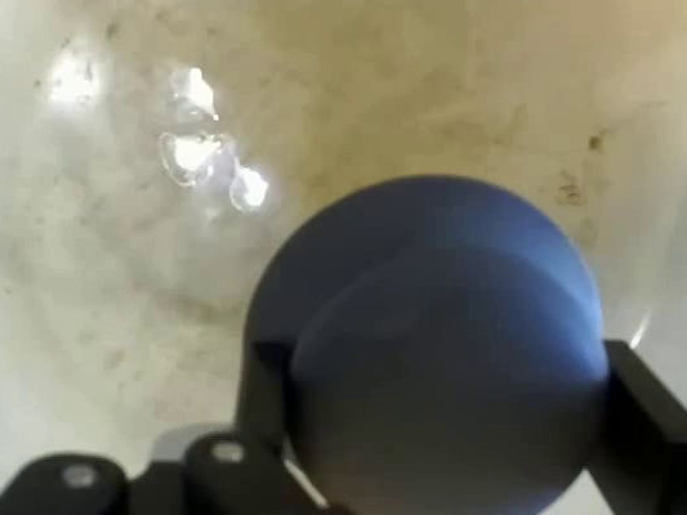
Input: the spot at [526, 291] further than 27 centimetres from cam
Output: no
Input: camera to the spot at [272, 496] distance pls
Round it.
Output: 4 inches
